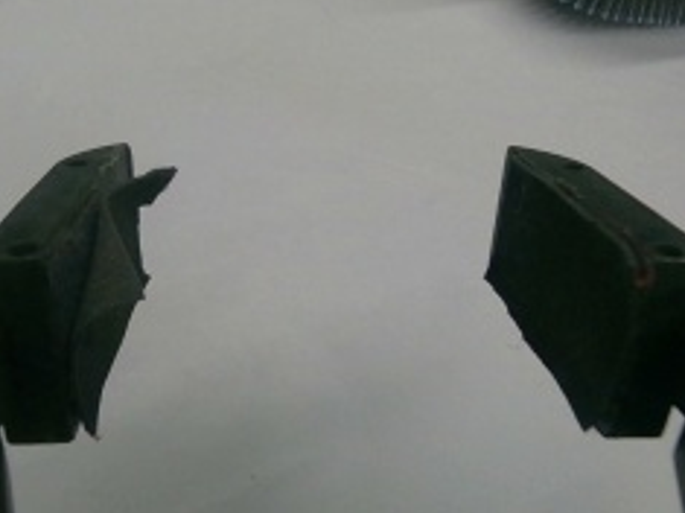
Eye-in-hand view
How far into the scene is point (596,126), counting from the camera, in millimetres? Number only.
246
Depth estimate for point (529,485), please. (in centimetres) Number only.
14.4
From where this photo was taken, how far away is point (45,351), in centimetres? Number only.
7.6
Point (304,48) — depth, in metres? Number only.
0.247
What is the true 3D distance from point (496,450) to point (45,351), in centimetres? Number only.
10.6
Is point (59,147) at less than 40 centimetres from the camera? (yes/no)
yes
